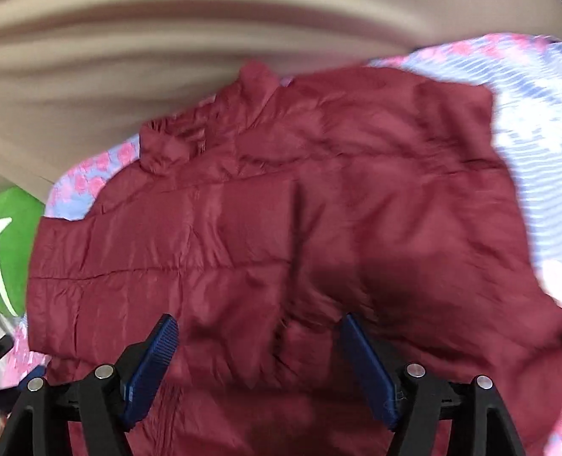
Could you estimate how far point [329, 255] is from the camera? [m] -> 0.134 meters
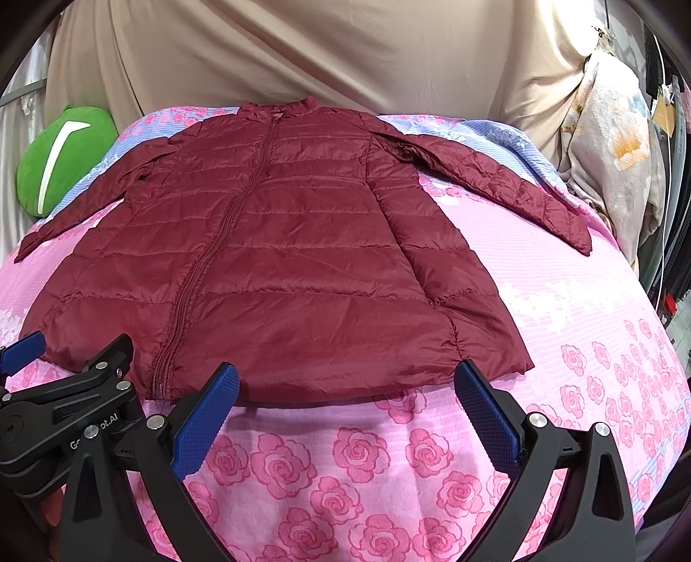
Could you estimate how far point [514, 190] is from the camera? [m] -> 0.375 meters
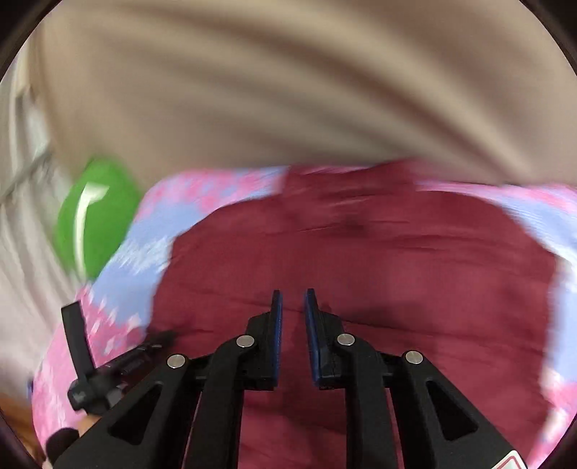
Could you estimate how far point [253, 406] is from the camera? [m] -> 0.176 meters
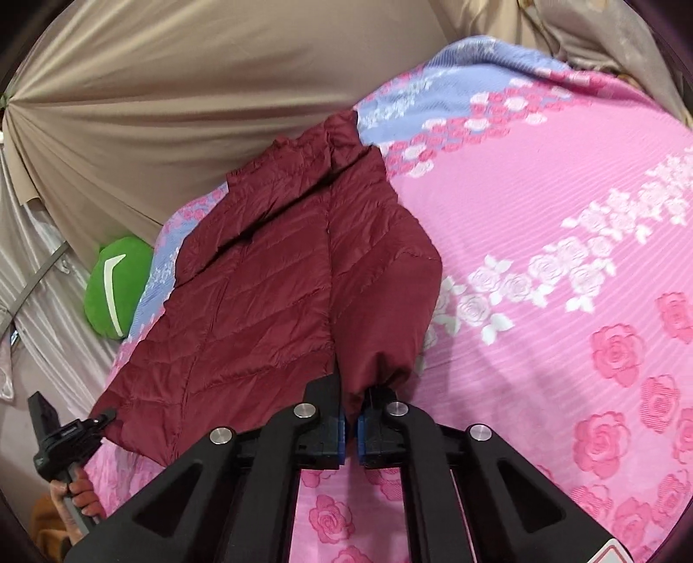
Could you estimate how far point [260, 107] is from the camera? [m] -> 0.504 meters
